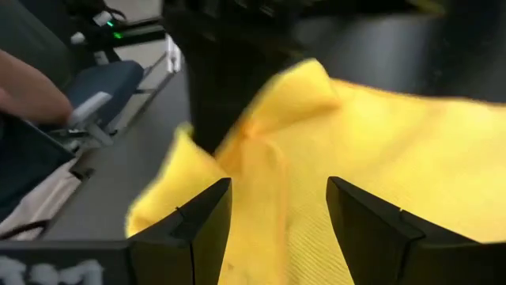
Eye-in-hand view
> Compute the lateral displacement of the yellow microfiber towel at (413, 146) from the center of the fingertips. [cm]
right 9.1 cm
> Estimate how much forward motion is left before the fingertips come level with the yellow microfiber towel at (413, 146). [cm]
5.6 cm
